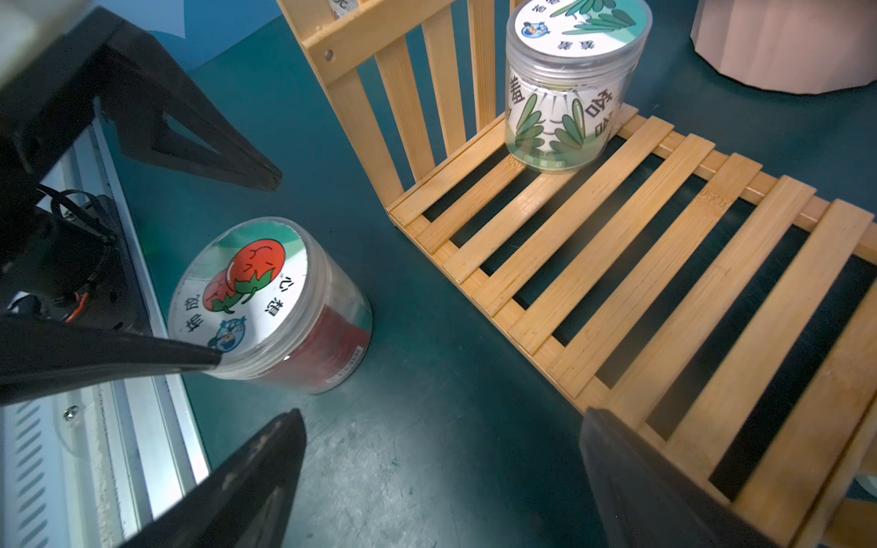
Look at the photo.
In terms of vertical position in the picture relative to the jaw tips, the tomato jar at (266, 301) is further up.
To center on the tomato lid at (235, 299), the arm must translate left.
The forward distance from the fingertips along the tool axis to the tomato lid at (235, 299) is 6.3 cm.
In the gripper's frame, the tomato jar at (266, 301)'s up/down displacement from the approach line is 0.4 cm up.
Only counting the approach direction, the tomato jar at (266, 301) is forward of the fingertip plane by 6.0 cm.
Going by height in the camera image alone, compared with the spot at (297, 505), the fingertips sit higher.
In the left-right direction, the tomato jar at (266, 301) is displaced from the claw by 8.4 cm to the left.
